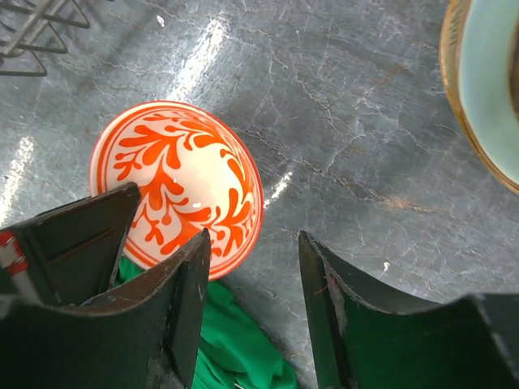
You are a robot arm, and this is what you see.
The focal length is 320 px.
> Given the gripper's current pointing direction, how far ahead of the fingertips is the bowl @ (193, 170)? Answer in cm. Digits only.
8.0
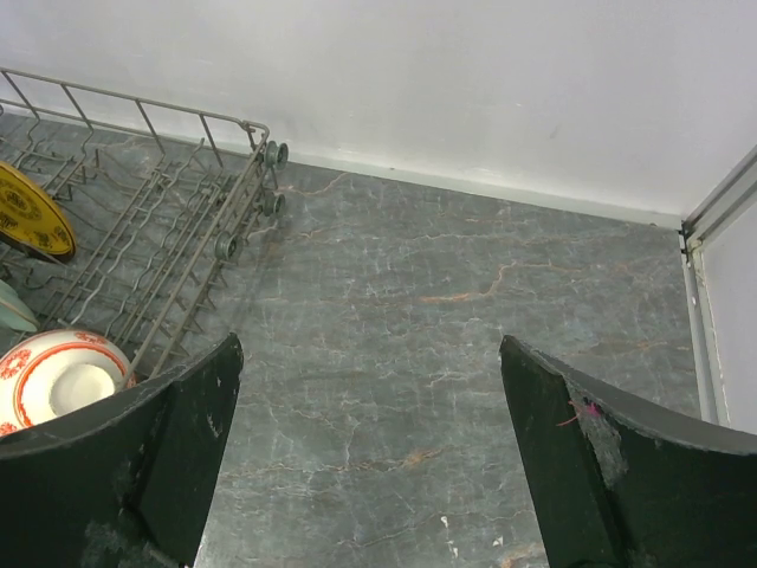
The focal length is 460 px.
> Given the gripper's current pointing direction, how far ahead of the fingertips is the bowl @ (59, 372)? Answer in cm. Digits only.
10.6
